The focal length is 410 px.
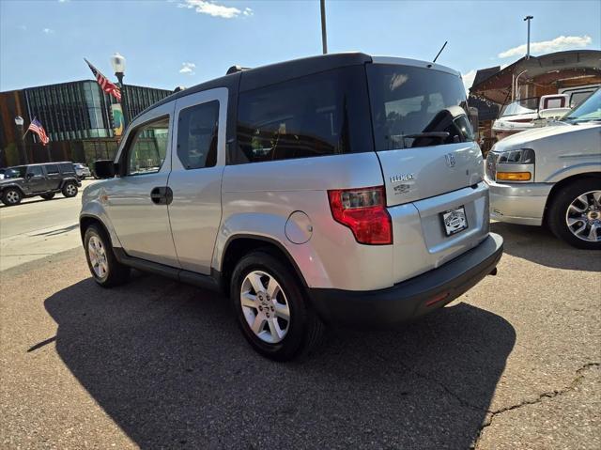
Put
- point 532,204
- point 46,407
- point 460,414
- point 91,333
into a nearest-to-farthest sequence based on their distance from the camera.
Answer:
point 460,414 < point 46,407 < point 91,333 < point 532,204

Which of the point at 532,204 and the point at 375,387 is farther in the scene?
the point at 532,204

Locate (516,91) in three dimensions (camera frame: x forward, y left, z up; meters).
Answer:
(13.75, -7.28, 4.50)

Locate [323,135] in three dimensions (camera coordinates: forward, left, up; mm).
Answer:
(2422, -137, 531)

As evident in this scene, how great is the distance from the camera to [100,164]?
4164mm

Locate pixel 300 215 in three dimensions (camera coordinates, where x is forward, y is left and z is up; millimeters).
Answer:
(2443, -3, 56)

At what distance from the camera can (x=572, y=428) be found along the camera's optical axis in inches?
80.3

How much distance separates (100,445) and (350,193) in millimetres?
1923

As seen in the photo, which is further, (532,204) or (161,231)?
(532,204)

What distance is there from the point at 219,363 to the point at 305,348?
69cm

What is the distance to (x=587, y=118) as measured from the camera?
16.2 ft

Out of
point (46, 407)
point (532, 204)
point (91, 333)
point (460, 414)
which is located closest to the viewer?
point (460, 414)

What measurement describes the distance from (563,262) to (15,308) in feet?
19.8

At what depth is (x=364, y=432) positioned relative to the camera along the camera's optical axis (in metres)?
2.12

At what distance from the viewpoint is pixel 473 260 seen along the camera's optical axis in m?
2.78

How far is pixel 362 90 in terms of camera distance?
2350 mm

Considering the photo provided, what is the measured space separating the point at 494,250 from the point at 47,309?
14.6ft

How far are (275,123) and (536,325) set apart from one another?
97.5 inches

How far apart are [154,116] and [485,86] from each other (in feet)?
66.0

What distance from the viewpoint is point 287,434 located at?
7.07 ft

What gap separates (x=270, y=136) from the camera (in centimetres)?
271

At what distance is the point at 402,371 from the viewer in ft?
8.68

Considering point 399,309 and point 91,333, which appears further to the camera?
point 91,333
